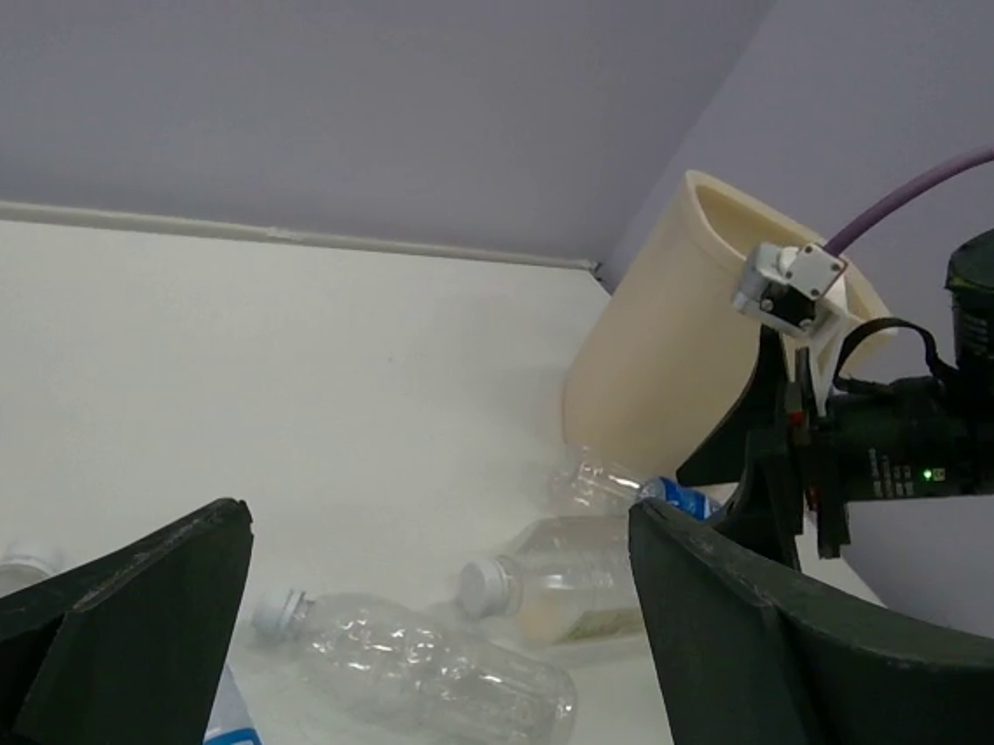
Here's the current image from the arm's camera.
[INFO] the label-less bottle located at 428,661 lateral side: left
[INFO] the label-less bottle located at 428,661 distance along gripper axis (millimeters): 93
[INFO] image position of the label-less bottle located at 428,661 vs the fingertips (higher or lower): lower
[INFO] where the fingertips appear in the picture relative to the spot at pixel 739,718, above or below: above
